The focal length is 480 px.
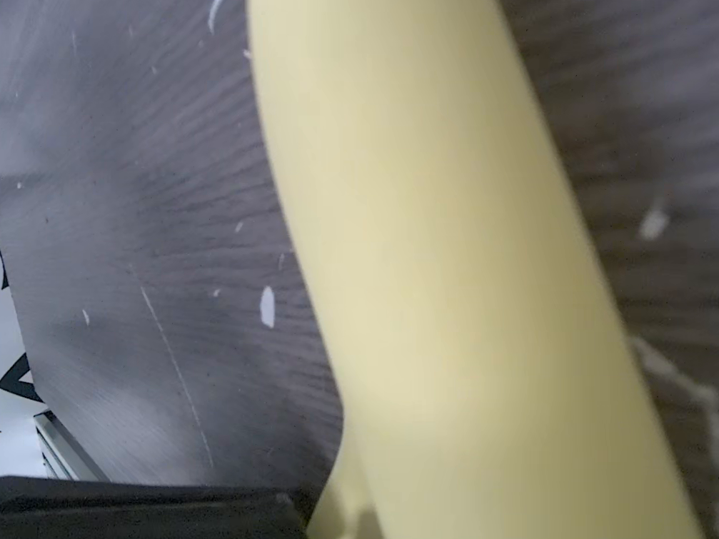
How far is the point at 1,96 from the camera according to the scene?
31.7 cm

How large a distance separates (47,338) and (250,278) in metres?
0.346

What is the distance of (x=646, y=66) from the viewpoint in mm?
46

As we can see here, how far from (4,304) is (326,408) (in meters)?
0.592

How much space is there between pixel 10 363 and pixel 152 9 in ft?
1.847

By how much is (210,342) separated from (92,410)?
201 mm

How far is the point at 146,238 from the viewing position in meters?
0.158

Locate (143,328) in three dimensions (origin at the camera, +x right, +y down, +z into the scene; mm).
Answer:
(-79, 21, 178)

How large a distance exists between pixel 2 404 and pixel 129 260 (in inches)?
19.73

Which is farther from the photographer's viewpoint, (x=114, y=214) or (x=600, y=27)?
(x=114, y=214)

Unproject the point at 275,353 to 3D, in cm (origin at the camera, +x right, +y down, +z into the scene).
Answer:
(-1.9, 1.8, 10.8)

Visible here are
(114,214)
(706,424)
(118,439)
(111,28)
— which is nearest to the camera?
(706,424)

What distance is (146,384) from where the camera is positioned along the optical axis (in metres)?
0.189

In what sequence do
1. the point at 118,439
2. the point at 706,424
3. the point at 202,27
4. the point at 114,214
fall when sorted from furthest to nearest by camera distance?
the point at 118,439, the point at 114,214, the point at 202,27, the point at 706,424

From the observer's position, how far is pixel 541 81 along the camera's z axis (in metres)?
0.054

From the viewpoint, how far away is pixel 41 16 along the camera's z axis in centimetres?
20.7

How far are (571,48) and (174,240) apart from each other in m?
0.118

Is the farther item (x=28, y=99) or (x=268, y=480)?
(x=28, y=99)

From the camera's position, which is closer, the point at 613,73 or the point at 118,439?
the point at 613,73

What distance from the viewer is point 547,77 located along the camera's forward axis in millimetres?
53

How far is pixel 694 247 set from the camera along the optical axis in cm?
4.5

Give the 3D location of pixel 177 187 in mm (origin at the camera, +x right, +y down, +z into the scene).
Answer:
(-49, -20, 133)

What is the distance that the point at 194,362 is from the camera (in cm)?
14.6
